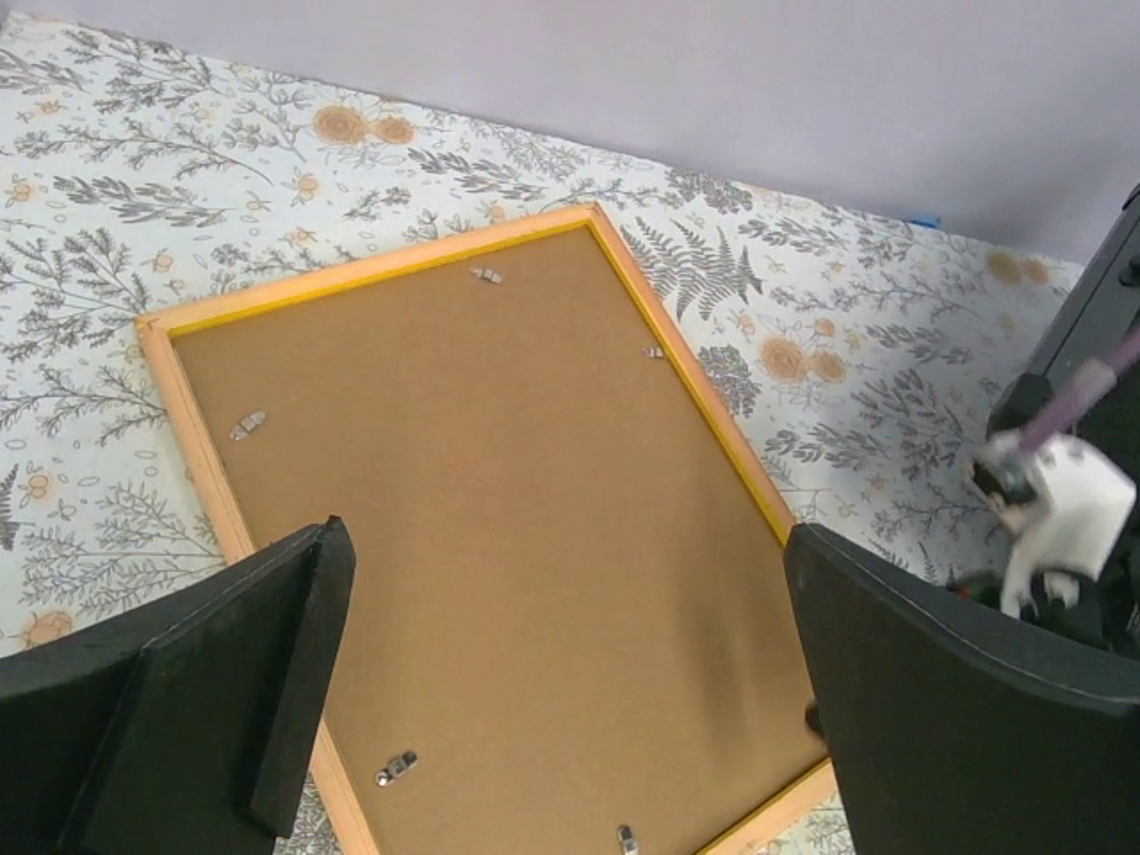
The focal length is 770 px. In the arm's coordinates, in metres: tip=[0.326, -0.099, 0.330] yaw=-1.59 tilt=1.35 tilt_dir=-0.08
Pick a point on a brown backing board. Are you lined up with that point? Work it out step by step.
Brown backing board: pixel (572, 649)
Where the gripper would land, going straight down: (415, 719)
Gap right in the image ~ 0.088 m
Gap up in the image ~ 0.044 m
Image right, in the arm's axes = (cos(yaw), sin(yaw)) = (cos(-1.59), sin(-1.59)) = (-0.019, -1.000)
Image up, in the arm's axes = (-sin(yaw), cos(yaw)) = (1.000, -0.019)
Move = gap right * image right + gap up * image up = 0.088 * (-0.019, -1.000) + 0.044 * (1.000, -0.019) = (0.042, -0.089) m
New position = tip + move = (0.326, -0.099) + (0.042, -0.089) = (0.368, -0.188) m
Distance to move = sqrt(0.042**2 + (-0.089)**2) = 0.098 m
Lined up (within 0.02 m)? 0.098 >= 0.02, so no
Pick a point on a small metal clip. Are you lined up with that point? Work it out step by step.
Small metal clip: pixel (252, 419)
Where the gripper would land, going straight down: (415, 719)
Gap right in the image ~ -0.115 m
Gap up in the image ~ 0.169 m
Image right, in the arm's axes = (cos(yaw), sin(yaw)) = (cos(-1.59), sin(-1.59)) = (-0.019, -1.000)
Image up, in the arm's axes = (-sin(yaw), cos(yaw)) = (1.000, -0.019)
Move = gap right * image right + gap up * image up = -0.115 * (-0.019, -1.000) + 0.169 * (1.000, -0.019) = (0.171, 0.112) m
New position = tip + move = (0.326, -0.099) + (0.171, 0.112) = (0.497, 0.013) m
Distance to move = sqrt(0.171**2 + 0.112**2) = 0.204 m
Lined up (within 0.02 m)? 0.204 >= 0.02, so no
